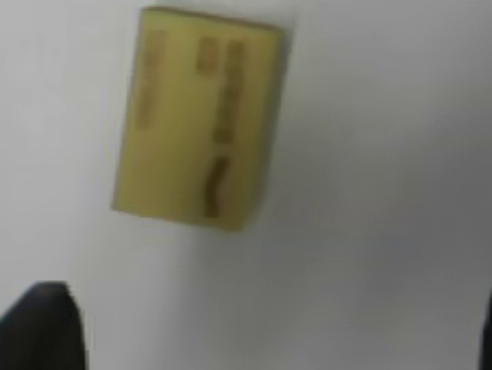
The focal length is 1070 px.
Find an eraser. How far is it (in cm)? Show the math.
Position in the image: (207, 77)
Edges: (184, 223), (215, 16)
Size in pixels = √((215 − 184)² + (223 − 16)²) = 209 px
Physical size ≈ 3.0 cm
Distance = focal length × physical size ÷ size in pixels = 1070 × 3.0 ÷ 209 = 15.4 cm
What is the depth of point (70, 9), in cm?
16.2
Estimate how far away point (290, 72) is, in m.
0.163
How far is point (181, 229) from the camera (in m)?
0.168
